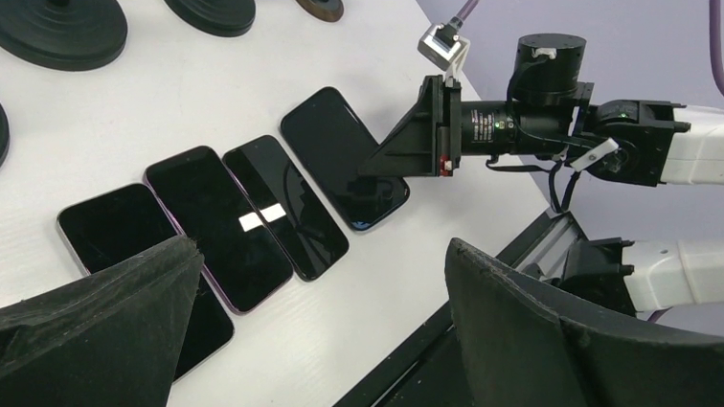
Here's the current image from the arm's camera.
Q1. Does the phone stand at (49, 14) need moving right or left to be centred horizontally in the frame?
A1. right

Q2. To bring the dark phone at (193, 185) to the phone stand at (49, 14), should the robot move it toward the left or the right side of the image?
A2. left

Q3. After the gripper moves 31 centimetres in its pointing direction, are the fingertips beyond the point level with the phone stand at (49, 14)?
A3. Yes.

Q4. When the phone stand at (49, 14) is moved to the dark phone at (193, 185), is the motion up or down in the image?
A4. down

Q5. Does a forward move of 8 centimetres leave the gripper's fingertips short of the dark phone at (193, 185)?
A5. Yes.

